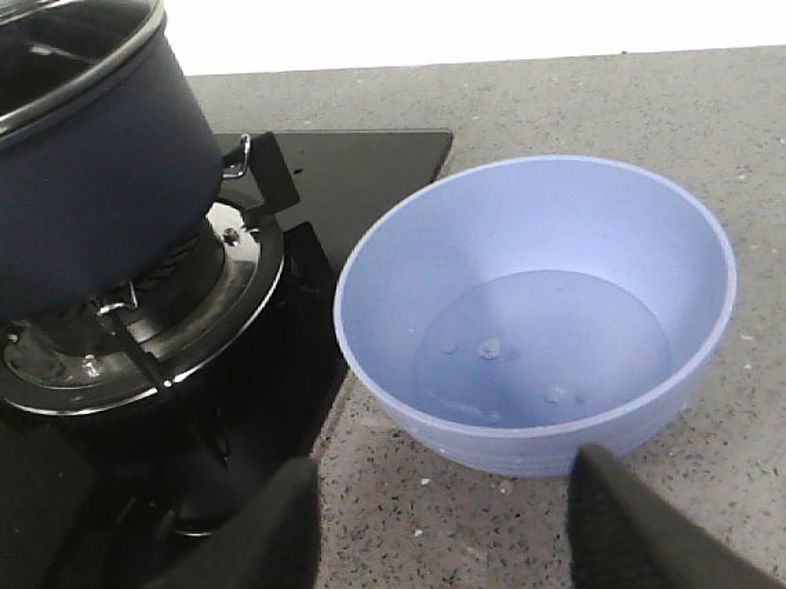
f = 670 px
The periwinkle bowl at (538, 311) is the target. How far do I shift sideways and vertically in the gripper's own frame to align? Go 45 millimeters right and 37 millimeters down.
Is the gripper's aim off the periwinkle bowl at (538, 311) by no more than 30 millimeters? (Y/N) N.
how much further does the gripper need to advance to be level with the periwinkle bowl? 196 millimeters or so.
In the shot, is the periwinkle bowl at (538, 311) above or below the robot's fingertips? In the shot, the periwinkle bowl at (538, 311) is above the robot's fingertips.
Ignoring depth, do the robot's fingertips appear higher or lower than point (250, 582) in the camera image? In the camera image, the robot's fingertips appear higher than point (250, 582).
